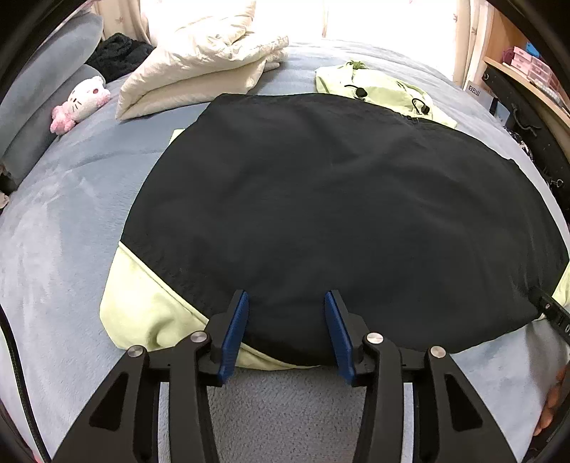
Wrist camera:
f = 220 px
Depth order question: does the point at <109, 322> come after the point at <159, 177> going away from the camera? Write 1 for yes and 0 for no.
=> 0
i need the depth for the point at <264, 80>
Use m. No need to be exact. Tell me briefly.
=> It's 0.32 m away.
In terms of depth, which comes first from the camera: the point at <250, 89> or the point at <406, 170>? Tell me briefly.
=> The point at <406, 170>.
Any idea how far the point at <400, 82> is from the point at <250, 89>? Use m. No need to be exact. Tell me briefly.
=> Close to 0.29 m.
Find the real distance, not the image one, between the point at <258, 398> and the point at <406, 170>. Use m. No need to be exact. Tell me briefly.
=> I'd say 0.21 m.
